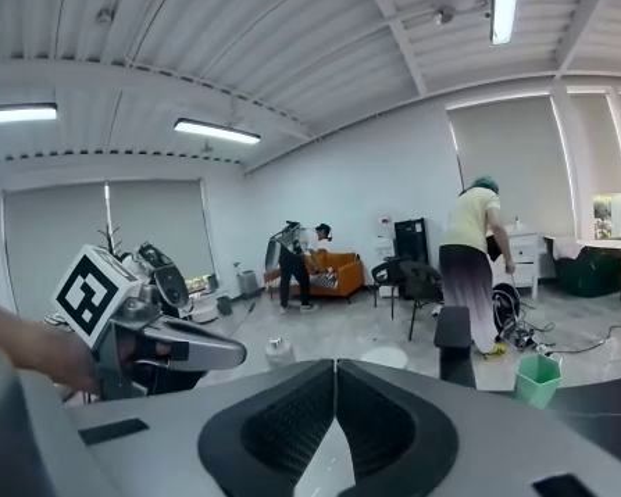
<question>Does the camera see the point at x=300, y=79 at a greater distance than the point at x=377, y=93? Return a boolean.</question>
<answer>False</answer>
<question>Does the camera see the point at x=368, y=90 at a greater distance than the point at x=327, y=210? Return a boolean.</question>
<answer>False</answer>
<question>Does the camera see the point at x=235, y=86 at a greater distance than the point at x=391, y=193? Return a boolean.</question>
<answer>False</answer>
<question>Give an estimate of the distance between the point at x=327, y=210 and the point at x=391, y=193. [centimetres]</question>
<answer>106 cm.</answer>
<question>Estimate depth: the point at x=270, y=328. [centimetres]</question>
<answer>252 cm.</answer>
